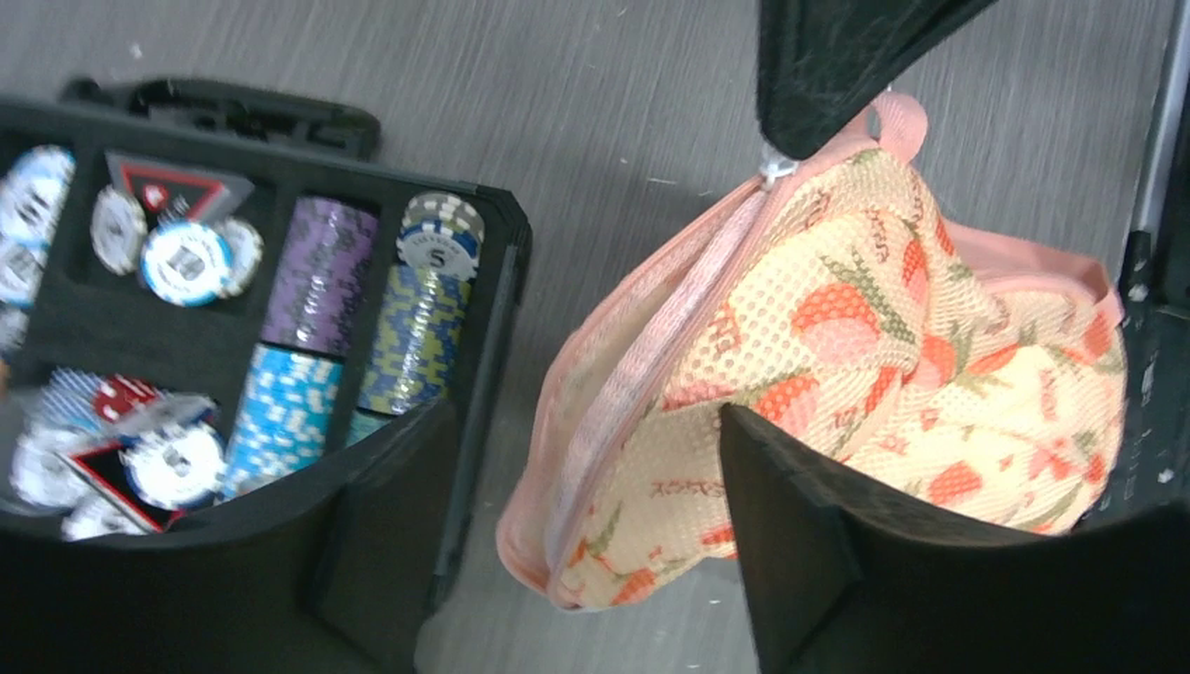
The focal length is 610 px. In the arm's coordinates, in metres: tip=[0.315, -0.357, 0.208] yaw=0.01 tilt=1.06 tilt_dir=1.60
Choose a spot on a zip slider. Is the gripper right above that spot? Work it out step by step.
Zip slider: at (771, 172)
Spot straight below the gripper: (584, 413)
Error right in the image ~ 0.042 m
Error up in the image ~ 0.052 m
Image right, in the arm's axes = (cos(yaw), sin(yaw)) = (cos(0.01), sin(0.01)) = (1.000, 0.010)
Image up, in the arm's axes = (-sin(yaw), cos(yaw)) = (-0.010, 1.000)
Move = error right * image right + error up * image up = 0.042 * (1.000, 0.010) + 0.052 * (-0.010, 1.000) = (0.041, 0.052) m
Target = tip + move = (0.315, -0.357) + (0.041, 0.052) = (0.356, -0.305) m
Length of the move = sqrt(0.041**2 + 0.052**2) = 0.066 m
Lined up (within 0.02 m)? 0.066 >= 0.02, so no
